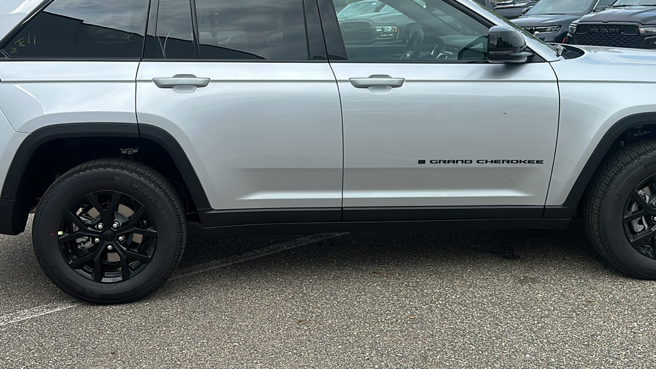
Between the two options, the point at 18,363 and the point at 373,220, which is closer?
the point at 18,363

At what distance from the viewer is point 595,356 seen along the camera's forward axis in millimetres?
3371

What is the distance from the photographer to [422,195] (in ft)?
13.3

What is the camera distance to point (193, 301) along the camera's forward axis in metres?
4.08

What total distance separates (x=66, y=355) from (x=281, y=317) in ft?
3.39

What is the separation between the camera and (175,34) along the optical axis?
392cm

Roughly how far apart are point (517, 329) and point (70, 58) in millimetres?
2593

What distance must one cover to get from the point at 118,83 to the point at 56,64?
13.3 inches

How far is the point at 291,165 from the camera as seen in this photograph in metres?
3.94

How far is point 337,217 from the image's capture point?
4.07 meters

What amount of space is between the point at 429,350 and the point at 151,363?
1249 mm

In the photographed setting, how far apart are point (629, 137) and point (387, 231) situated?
1459 mm

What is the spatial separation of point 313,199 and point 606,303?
5.24 feet

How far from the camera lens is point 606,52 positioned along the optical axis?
176 inches

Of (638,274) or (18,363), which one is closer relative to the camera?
(18,363)

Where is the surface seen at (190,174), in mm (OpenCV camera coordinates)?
(-711, -53, 3904)

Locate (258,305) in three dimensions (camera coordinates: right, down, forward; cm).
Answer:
(-36, 64, 401)

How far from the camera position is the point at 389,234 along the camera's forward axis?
5155 millimetres

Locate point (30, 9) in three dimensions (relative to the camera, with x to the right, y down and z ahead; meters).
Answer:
(-1.52, -0.90, 3.84)

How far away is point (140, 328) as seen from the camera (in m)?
3.77
